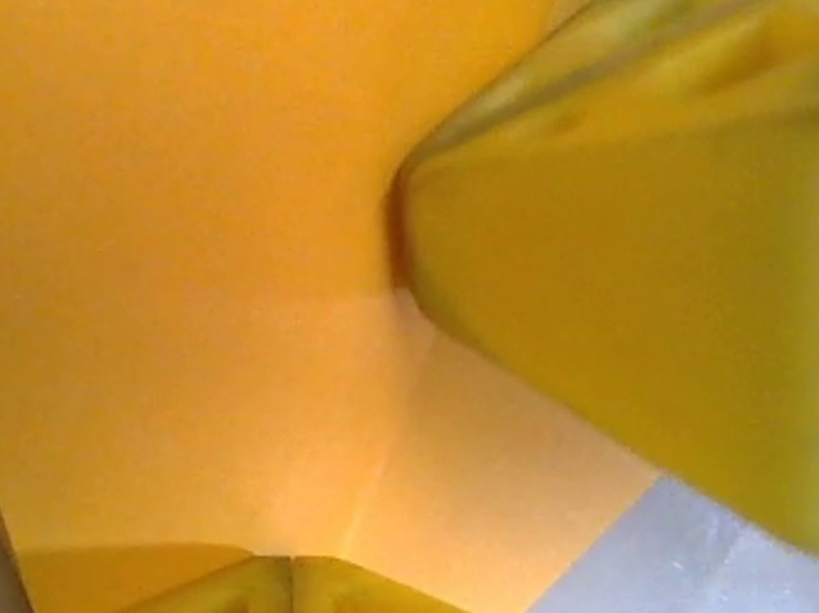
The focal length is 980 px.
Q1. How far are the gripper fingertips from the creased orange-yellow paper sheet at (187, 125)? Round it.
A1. approximately 5 centimetres

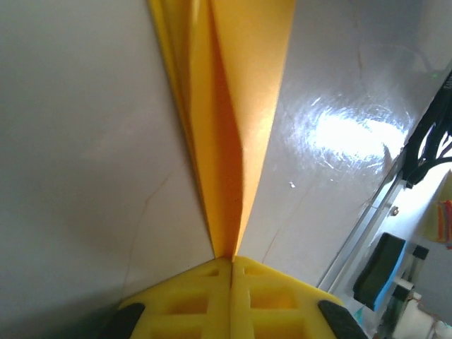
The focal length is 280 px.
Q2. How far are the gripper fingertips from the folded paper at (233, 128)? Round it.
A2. approximately 5 centimetres

